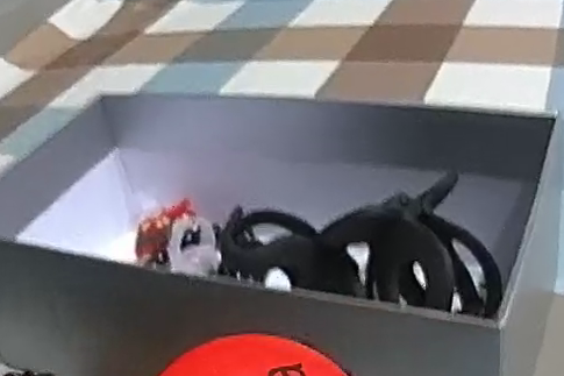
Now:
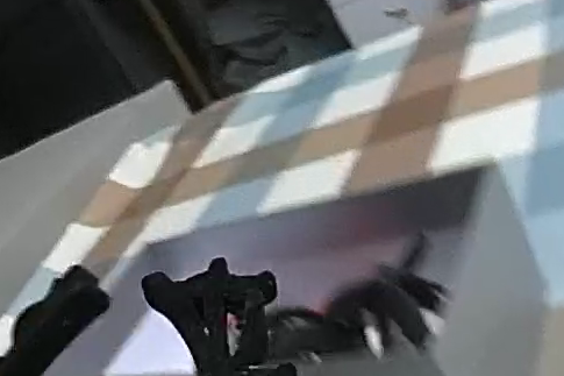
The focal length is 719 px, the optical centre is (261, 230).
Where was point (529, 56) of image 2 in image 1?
[541, 24]
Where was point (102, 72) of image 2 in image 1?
out of view
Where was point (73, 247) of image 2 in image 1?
out of view
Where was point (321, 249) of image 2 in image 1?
[314, 154]
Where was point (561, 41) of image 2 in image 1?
out of view
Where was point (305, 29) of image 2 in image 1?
out of view
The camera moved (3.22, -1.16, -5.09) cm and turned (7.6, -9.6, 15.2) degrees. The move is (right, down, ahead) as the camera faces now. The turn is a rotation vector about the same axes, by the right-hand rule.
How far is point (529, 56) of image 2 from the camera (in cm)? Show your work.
Same point in image 1: (541, 24)
Lens distortion: too large to triangulate
Estimated depth ≈ 46.0 cm
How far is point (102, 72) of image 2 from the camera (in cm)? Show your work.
Same point in image 1: out of view, so can't triangulate
Estimated depth ≈ 213.5 cm
